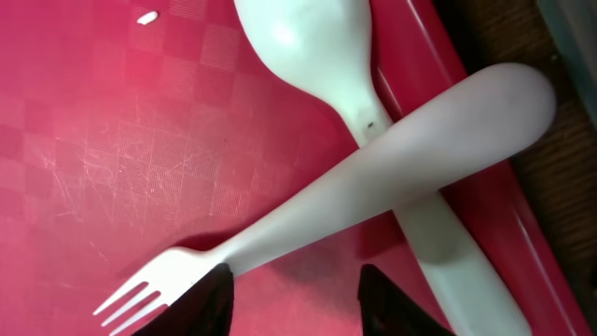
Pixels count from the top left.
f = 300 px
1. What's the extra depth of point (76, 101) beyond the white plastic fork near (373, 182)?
2.2 centimetres.
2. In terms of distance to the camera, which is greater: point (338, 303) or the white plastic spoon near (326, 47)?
Point (338, 303).
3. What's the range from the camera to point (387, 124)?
9.2 centimetres.
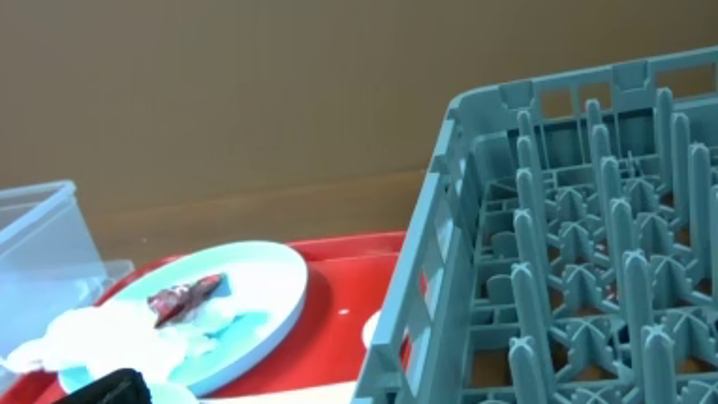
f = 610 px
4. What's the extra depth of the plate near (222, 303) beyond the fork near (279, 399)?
10.6 centimetres.
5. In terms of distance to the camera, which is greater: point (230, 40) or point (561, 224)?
Point (230, 40).
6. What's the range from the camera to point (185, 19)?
66.4 centimetres.
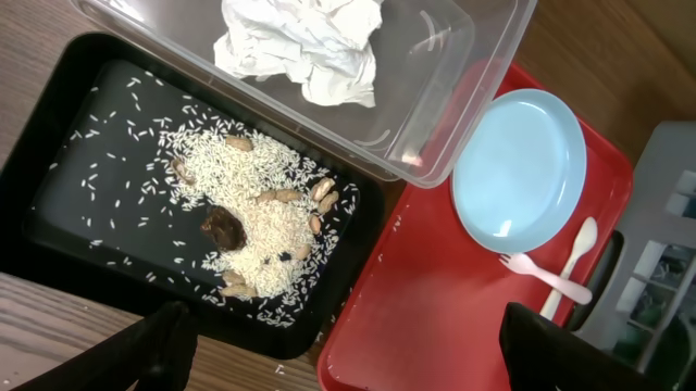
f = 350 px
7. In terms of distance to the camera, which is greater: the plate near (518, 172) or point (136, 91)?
The plate near (518, 172).
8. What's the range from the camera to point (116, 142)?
28.7 centimetres.
